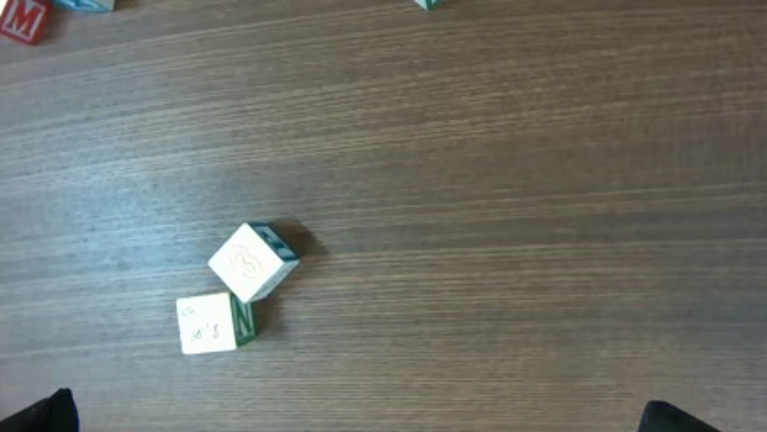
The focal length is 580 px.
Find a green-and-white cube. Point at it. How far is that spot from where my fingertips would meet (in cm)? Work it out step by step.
Where the fingertips would meet: pixel (355, 429), depth ≈ 9.5 cm
Green-and-white cube: pixel (216, 322), depth ≈ 29.6 cm
Forward = object depth - fingertip depth = 29.6 - 9.5 = 20.1 cm
Right of the fingertips ≈ -7.1 cm
Down from the fingertips ≈ 1.9 cm
Distance = sqrt(forward^2 + right^2 + down^2) = sqrt(20.1^2 + (-7.1)^2 + 1.9^2) = 21.4 cm
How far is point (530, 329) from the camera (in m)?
0.295
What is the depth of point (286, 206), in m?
0.322
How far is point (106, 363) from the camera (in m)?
0.342
